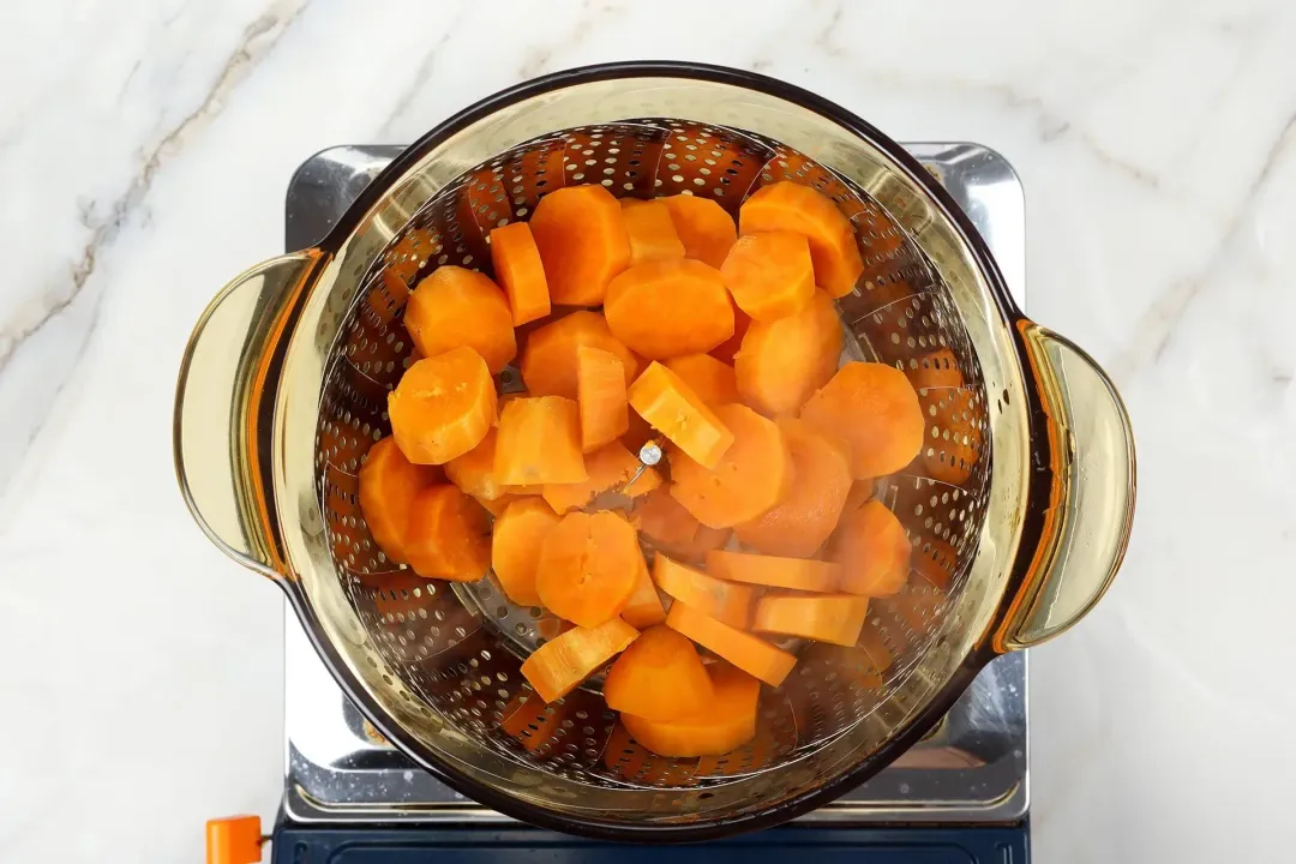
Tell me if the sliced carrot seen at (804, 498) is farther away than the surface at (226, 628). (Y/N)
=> N
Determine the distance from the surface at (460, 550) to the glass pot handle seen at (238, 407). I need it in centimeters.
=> 9.7 centimeters
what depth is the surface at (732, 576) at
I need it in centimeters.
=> 48.5 centimeters
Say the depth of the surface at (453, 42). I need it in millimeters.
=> 597 millimeters
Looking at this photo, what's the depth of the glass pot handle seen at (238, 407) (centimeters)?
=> 43.9 centimeters
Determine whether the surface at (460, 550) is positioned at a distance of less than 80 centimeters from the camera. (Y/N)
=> Y
